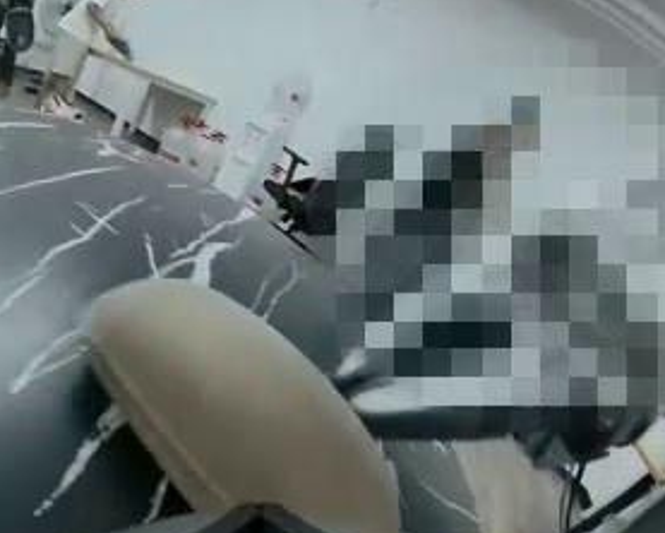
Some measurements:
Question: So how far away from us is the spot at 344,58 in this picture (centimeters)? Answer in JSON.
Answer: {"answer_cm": 292.1}

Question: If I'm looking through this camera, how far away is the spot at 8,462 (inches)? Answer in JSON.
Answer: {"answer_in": 3.1}

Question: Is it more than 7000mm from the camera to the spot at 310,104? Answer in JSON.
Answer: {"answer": false}

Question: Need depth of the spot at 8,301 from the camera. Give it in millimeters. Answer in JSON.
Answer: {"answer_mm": 136}

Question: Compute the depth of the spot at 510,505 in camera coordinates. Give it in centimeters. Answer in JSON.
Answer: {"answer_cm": 174.1}

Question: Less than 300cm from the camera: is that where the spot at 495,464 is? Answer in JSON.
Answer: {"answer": true}

